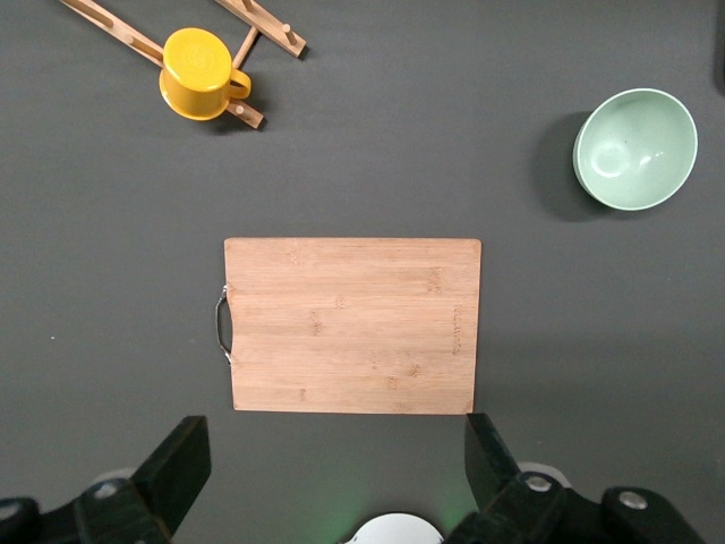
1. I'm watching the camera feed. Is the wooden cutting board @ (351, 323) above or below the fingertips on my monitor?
Above.
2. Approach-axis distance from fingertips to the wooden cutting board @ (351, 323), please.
41.7cm.
